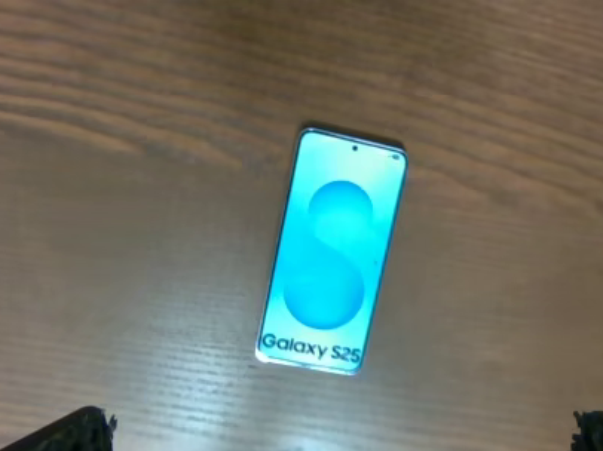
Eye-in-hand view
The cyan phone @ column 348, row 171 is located 22.0 centimetres from the end effector's fingertips.
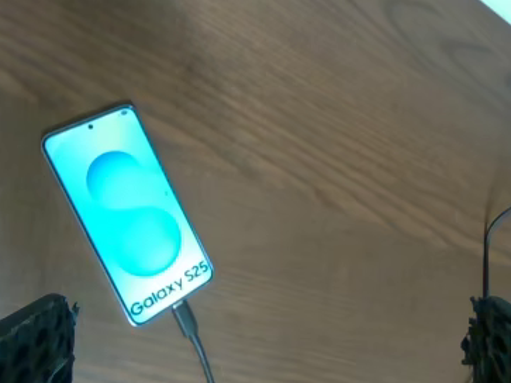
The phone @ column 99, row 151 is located 25.6 centimetres from the end effector's fingertips.
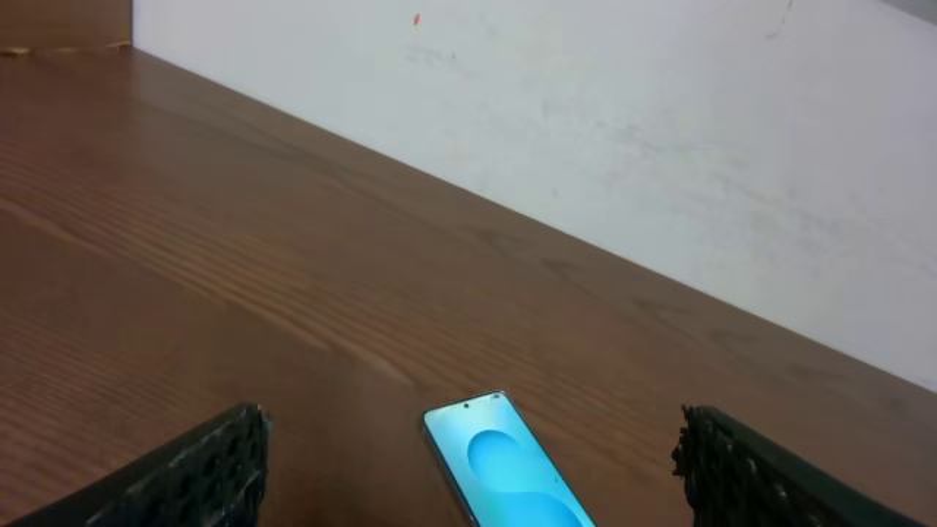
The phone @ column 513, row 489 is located 20.2 centimetres from the end effector's fingertips.
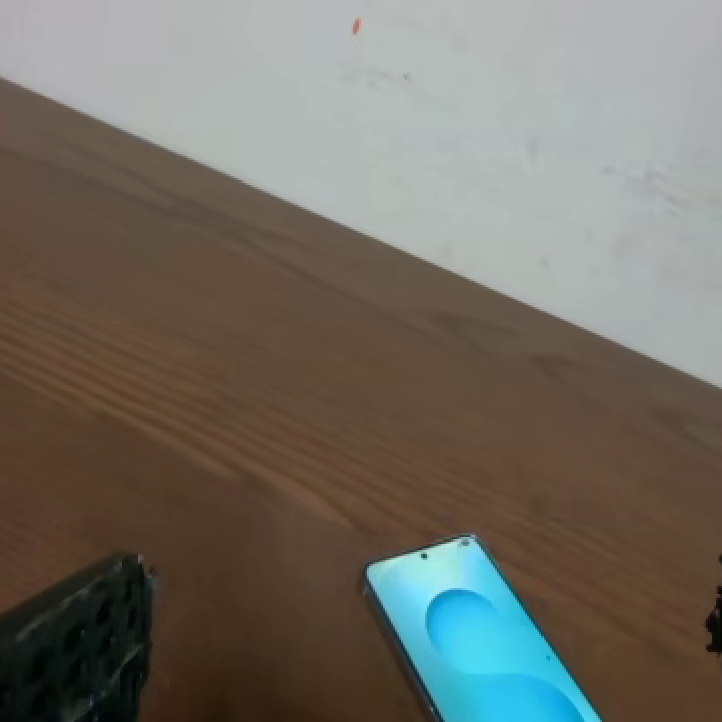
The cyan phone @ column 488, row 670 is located 20.2 centimetres from the end effector's fingertips.
